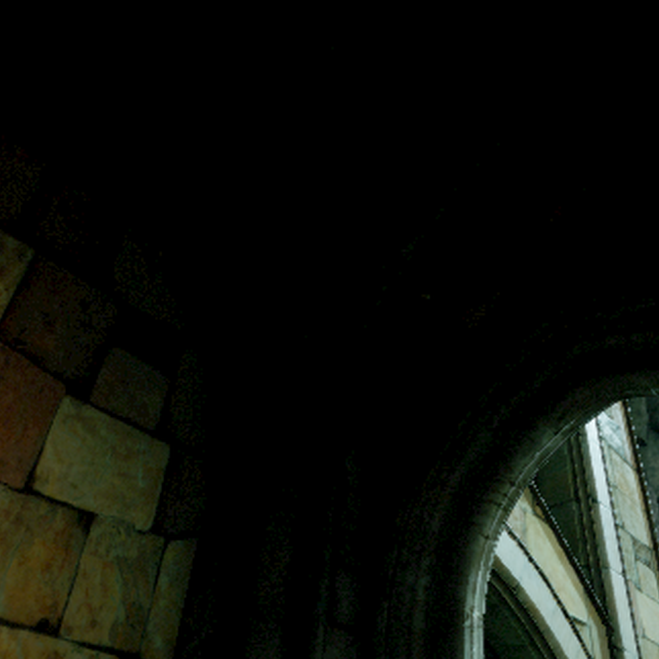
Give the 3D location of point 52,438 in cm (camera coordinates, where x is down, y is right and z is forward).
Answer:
(68, -160, 396)

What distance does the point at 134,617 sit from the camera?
378 centimetres

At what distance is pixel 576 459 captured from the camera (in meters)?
8.03

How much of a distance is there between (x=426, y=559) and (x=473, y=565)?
341mm

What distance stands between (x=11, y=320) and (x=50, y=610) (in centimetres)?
171

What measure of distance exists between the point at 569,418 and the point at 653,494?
60.1 feet

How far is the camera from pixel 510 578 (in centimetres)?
560

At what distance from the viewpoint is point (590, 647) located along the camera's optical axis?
6163 millimetres

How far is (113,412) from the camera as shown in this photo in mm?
4330

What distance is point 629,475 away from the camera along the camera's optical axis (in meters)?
9.13

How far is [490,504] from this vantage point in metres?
4.36

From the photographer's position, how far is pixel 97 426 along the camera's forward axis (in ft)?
13.8

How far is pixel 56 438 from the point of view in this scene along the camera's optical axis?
3.98 metres

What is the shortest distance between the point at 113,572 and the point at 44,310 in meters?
1.68

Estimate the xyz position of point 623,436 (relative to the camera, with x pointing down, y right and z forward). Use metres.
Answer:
(1.72, 4.60, 9.65)

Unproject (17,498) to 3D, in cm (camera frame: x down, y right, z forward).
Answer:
(95, -167, 366)

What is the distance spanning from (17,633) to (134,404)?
157 centimetres
